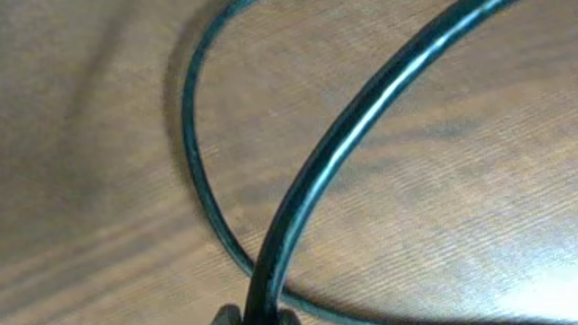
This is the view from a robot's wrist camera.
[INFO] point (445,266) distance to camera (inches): 7.9
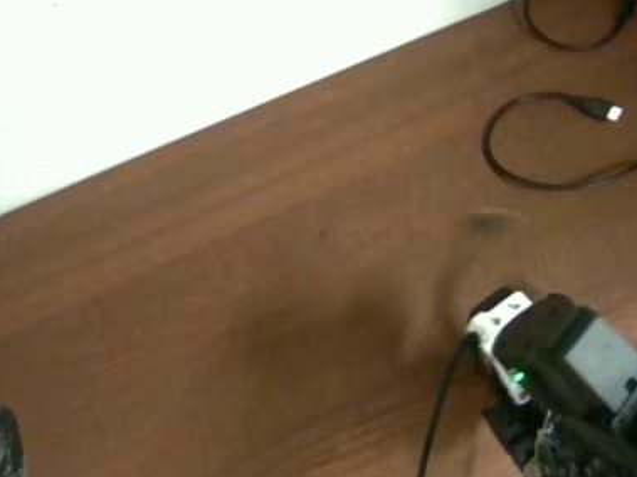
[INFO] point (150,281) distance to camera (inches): 23.5
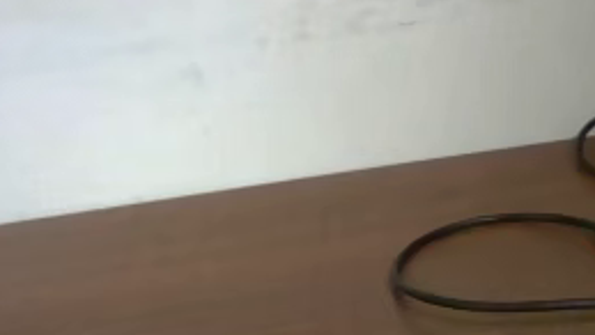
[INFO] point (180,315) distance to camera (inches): 18.5
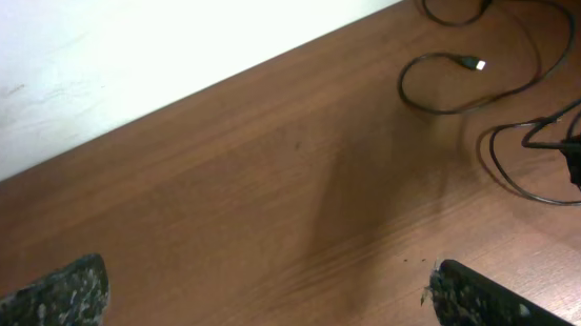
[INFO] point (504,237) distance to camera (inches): 20.8
